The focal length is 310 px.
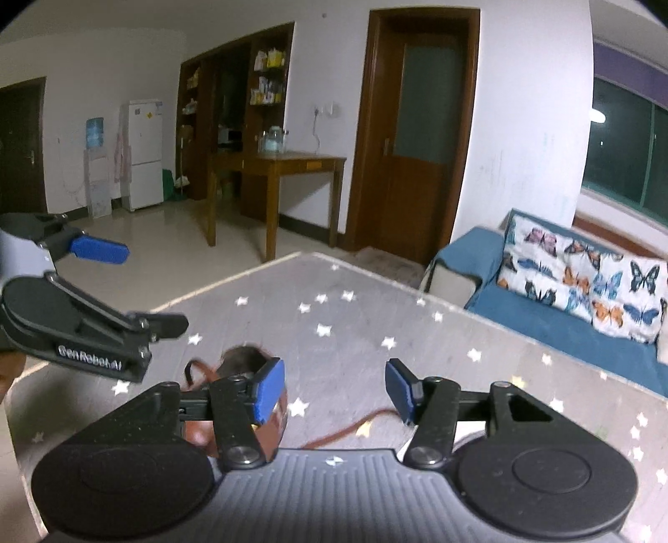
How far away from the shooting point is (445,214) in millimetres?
1978

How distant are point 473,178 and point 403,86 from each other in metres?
0.98

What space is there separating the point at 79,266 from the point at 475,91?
3.18 m

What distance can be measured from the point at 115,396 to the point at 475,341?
52.4cm

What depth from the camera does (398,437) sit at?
0.30 meters

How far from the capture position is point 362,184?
2.31 m

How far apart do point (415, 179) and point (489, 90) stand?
94.3cm

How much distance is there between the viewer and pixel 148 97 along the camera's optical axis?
9.676 feet

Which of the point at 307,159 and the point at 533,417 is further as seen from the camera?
the point at 307,159

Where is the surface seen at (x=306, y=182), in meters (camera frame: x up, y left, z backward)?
(0.931, 0.246, -2.591)

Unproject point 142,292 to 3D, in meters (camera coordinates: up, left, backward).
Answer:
(-0.024, 1.218, -1.684)

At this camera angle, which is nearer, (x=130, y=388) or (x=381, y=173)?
(x=130, y=388)

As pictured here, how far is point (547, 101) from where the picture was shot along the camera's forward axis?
126.2 centimetres

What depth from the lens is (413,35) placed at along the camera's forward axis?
5.778ft

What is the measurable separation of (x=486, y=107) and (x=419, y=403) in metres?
2.08

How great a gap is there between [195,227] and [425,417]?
3.15 m

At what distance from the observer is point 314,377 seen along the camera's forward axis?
0.37 m

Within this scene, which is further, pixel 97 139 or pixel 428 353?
pixel 97 139

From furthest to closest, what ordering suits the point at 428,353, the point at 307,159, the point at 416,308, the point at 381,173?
the point at 381,173 > the point at 307,159 > the point at 416,308 > the point at 428,353

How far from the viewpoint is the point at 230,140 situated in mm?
4065

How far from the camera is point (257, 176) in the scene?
293.1 centimetres

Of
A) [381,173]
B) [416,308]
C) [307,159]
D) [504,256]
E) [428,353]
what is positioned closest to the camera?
[428,353]

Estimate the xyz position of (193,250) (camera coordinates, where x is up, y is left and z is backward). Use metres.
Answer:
(0.307, 1.144, -2.308)
